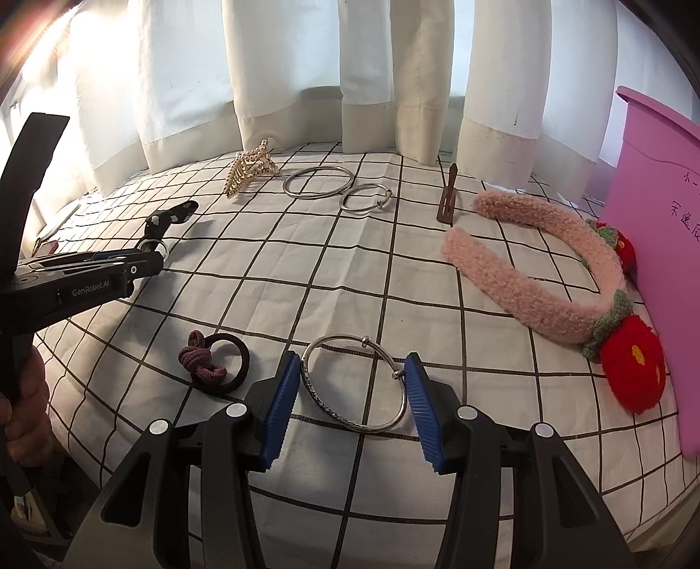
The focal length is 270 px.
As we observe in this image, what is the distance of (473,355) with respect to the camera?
13.0 cm

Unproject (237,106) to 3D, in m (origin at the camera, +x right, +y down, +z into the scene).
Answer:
(-0.142, -0.239, 0.250)

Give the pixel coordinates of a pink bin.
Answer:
(656, 237)

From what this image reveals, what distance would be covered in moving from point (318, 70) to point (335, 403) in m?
0.386

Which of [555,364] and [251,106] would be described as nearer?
[555,364]

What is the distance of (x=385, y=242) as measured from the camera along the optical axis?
0.187 meters

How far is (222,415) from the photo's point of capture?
0.225ft

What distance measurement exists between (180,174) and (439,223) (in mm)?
368

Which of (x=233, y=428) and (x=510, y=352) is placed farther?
(x=510, y=352)

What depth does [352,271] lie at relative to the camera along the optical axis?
168mm

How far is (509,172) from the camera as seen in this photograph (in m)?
0.231

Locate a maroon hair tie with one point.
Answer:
[215, 360]

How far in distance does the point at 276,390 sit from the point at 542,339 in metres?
0.149

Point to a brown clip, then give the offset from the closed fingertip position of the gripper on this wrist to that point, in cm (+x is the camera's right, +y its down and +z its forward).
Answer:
(449, 197), offset (8.2, -12.3, 7.9)

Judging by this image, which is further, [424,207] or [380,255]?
[424,207]

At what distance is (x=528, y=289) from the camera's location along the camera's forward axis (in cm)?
12.8

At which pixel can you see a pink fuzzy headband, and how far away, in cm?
(538, 271), 16.9 cm

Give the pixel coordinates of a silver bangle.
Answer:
(354, 389)

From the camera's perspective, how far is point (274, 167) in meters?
0.269

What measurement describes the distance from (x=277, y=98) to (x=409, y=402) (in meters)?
0.351

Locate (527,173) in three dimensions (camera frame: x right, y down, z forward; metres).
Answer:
(0.202, -0.143, 0.235)

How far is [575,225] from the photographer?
0.173 m
